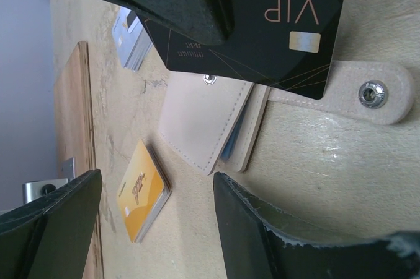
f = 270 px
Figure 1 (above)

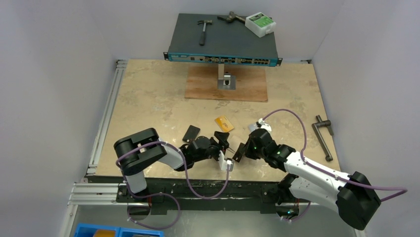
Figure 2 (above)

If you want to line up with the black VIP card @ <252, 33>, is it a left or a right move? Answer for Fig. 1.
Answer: right
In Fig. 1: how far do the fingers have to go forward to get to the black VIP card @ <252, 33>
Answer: 2.3 centimeters
